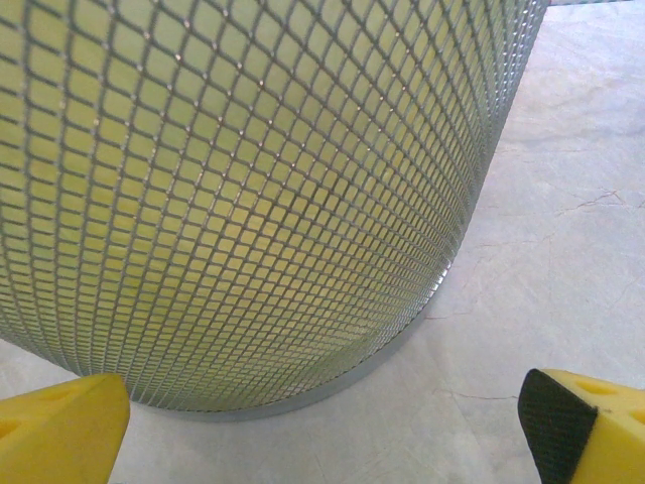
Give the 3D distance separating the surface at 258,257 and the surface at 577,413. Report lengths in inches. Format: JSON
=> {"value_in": 2.7}
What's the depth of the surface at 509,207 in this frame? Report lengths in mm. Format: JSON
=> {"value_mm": 209}
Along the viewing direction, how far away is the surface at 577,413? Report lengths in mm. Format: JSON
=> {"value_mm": 74}
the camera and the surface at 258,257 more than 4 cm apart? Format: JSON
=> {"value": true}
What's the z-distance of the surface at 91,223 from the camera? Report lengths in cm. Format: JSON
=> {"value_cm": 6.4}
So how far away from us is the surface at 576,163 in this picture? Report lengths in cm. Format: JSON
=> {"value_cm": 22.3}
